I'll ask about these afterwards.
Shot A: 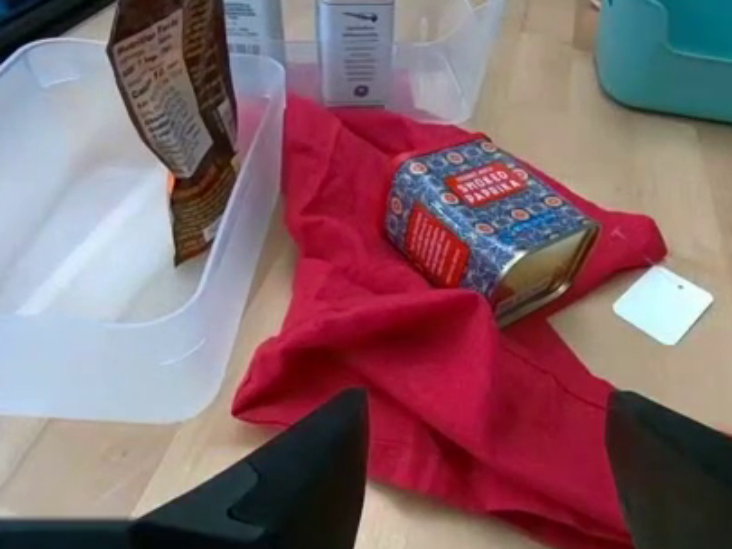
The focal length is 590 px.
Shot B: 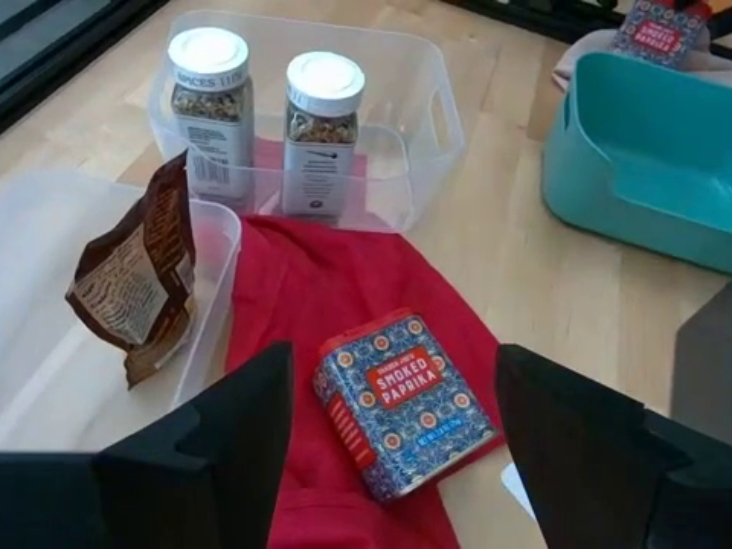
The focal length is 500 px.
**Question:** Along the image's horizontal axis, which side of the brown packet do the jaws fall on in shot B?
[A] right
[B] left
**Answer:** A

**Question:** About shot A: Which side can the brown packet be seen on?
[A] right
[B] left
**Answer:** B

